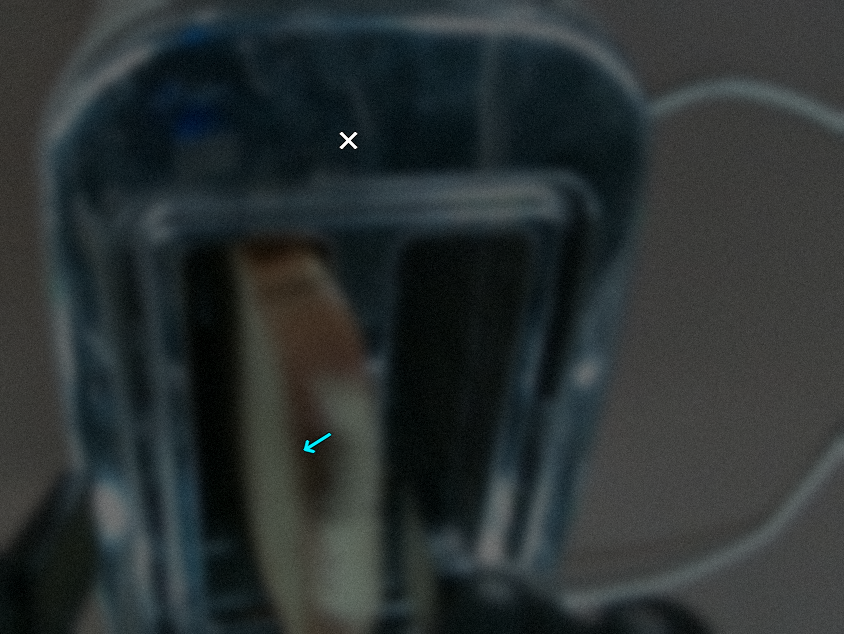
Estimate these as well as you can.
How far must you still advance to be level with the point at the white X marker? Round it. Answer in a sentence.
Ignoring sideways offset, the point at the white X marker is ahead of the fingertips along the gripper's pointing direction by 1 in.
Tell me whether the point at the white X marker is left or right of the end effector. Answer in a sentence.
The lateral correction needed for the point at the white X marker is to the right.
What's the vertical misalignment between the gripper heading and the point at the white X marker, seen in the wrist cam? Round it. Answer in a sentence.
According to the wrist camera, the point at the white X marker sits relative to the claw's center line at 3 in up.
